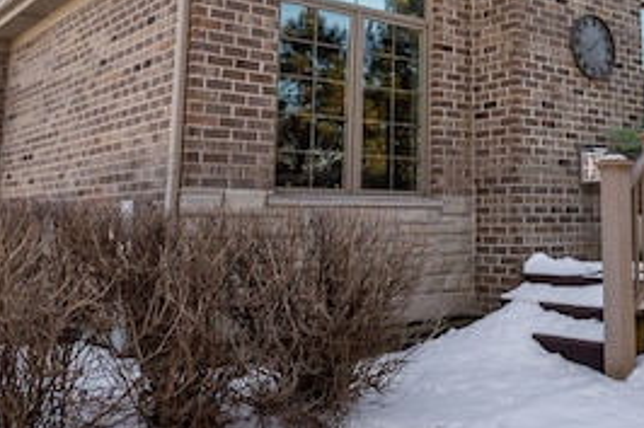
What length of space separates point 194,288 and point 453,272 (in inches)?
135

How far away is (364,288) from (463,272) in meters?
2.86

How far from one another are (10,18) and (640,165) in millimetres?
6657

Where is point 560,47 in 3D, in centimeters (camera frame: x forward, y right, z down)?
(672, 214, -149)

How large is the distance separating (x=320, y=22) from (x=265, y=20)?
1.91ft

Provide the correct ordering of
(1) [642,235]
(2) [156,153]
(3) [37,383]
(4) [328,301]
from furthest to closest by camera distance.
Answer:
(2) [156,153]
(1) [642,235]
(4) [328,301]
(3) [37,383]

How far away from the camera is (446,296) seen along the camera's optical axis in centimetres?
670

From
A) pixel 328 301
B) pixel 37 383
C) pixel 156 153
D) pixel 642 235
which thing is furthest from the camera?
pixel 156 153

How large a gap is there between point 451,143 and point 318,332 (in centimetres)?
335

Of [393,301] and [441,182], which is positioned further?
[441,182]

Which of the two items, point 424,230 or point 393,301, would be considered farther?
point 424,230

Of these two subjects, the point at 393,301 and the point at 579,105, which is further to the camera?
the point at 579,105

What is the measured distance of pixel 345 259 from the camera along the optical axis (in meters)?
4.07

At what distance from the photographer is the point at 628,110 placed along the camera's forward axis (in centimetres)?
733

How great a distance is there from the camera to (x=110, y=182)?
6.58 metres

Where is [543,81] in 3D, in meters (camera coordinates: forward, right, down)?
(6.59, 1.93, -1.15)

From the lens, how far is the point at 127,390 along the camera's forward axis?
3.62m

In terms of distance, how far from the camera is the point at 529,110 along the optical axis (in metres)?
6.48

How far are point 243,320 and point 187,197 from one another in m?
1.81

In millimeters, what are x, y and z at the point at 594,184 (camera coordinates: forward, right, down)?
(6925, 2489, -241)

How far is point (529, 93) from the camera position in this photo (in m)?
6.49

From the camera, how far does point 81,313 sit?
3.70 metres

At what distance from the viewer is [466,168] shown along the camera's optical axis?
22.4 ft
